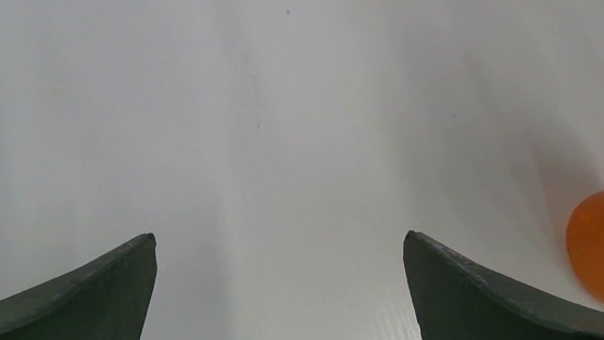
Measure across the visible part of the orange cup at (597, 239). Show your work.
Real span: about 7.5 cm
Endpoints: (597, 192), (597, 300)
Span in the image = 300 - 192 = 108 px
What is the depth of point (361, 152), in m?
0.296
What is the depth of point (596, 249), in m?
0.273
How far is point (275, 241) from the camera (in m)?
0.267
